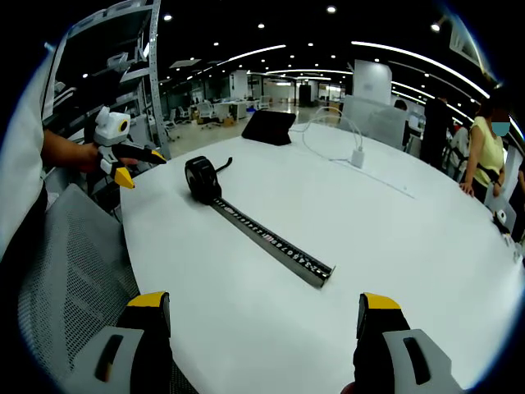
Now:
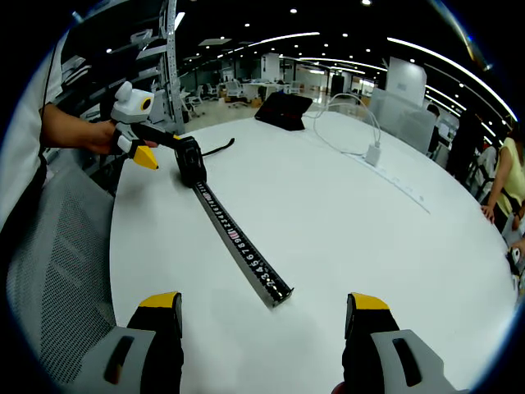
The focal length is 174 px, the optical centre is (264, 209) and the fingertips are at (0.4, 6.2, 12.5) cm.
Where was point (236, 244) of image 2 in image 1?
[274, 245]
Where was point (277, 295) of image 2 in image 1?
[322, 276]
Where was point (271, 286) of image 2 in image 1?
[315, 271]
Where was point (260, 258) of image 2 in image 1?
[299, 251]
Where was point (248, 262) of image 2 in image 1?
[290, 256]
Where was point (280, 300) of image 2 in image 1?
[326, 279]
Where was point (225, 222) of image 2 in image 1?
[257, 229]
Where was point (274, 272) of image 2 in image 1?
[314, 259]
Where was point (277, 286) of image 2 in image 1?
[320, 269]
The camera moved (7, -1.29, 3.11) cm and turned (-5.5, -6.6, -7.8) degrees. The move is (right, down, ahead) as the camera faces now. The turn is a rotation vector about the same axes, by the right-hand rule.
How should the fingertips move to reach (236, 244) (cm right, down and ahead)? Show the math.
In image 1: (274, 245)
Lens distortion: small
With the camera's turn undone = (274, 245) rotated by (5.5, 6.6, 7.8) degrees = (290, 231)
Disparity in x = 290 - 236 = 54 px
Pixels from centre = 290 - 264 = 26 px
Depth = (focal length * move right - pixels from centre * move ahead) / disparity = (174 * 7 - 26 * 3.11) / 54 = (1218 - 80.86) / 54 = 1137.14 / 54 = 21.1 cm
Right of the camera = (x - centre x) * depth / focal length = (236 - 264) * 21.1 / 174 = -3.4 cm
Down from the camera = (y - centre y) * depth / focal length = (244 - 209) * 21.1 / 174 = 4.2 cm
Offset = (right, down, depth) - fingertips = (-3.4, 4.2, 21.1) - (0.4, 6.2, 12.5) = (-3.8, -2.0, 8.6) cm
If I closed now, would that point be between the fingertips? no
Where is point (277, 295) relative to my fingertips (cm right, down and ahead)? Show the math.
In image 1: (322, 276)
Lens distortion: too large to triangulate
Depth by eye ≈ 15.9 cm
Right of the camera ≈ 1.3 cm
Down from the camera ≈ 8.6 cm
Offset = (right, down, depth) - fingertips = (1.3, 8.6, 15.9) - (0.4, 6.2, 12.5) = (0.9, 2.4, 3.4) cm
If I closed now, would that point be between the fingertips? no
